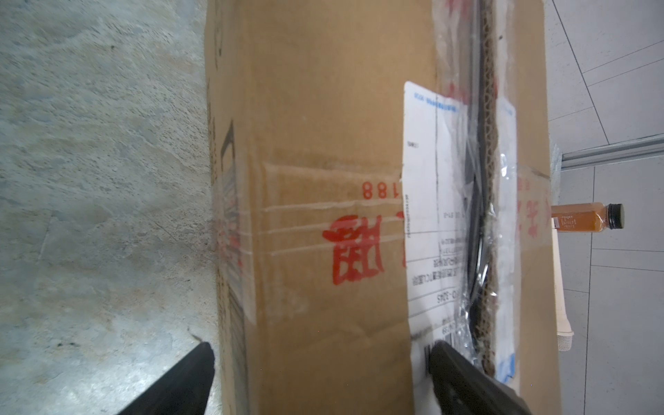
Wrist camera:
Question: Is the surface at x=356, y=170 at a shallower depth than the surface at x=127, y=356?
Answer: yep

Question: Is it the case that the white label near x=431, y=201 lies farther from the camera than the surface at x=182, y=264?
Answer: nope

Question: Between the surface at x=440, y=306 and the white label near x=431, y=201, what's the distance in inches?
Answer: 1.5

Question: Roughly how far is the surface at x=434, y=204 from the surface at x=111, y=55 in the actual scene in inches?
Answer: 7.7

Question: the camera and the surface at x=434, y=204 less than 5.2 in apart?
Answer: yep

Question: The surface at x=155, y=260 or the surface at x=440, y=306: which one is nearer the camera?
Answer: surface at x=440, y=306

Question: what depth is the surface at x=111, y=55 at
(Unit: inches)
Answer: 5.5

Question: If you stretched a string from the surface at x=155, y=260 straight to the surface at x=127, y=356, how long would it be in inches?
Answer: 2.1

